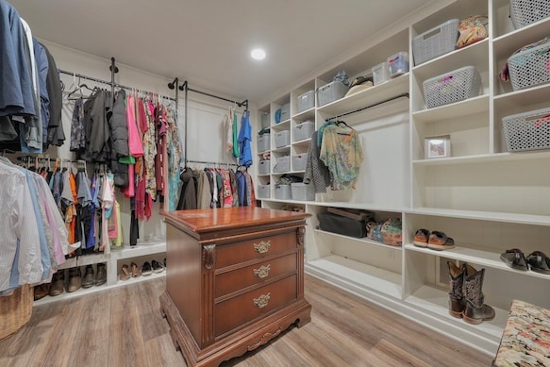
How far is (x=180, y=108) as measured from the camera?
109 inches

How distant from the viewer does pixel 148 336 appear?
131 centimetres

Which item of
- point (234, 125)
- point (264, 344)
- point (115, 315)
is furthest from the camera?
point (234, 125)

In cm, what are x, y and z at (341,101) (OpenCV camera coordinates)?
(68, -84, 218)

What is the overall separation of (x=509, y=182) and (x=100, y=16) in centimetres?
332

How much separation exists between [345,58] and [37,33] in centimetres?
286

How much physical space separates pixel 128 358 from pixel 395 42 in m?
3.04

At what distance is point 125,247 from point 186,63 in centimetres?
210

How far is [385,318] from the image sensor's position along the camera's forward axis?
5.03ft

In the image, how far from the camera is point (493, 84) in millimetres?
1326

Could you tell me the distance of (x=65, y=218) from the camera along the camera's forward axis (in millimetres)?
1780

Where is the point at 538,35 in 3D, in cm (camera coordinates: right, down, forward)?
(154, -87, 127)

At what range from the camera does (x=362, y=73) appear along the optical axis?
2403 mm

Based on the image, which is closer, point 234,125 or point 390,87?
point 390,87

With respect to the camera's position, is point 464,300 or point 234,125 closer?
point 464,300

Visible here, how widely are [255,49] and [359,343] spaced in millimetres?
2552

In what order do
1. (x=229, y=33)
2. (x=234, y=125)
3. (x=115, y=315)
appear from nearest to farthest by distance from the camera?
(x=115, y=315) → (x=229, y=33) → (x=234, y=125)

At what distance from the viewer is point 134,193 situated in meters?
2.09

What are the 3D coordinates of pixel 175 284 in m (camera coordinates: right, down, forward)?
(-0.63, 0.64, 1.31)

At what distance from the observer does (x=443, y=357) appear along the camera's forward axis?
46.2 inches

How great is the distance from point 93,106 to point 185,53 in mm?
1011

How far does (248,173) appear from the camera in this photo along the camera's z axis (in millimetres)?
3414

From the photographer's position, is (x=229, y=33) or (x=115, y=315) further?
(x=229, y=33)
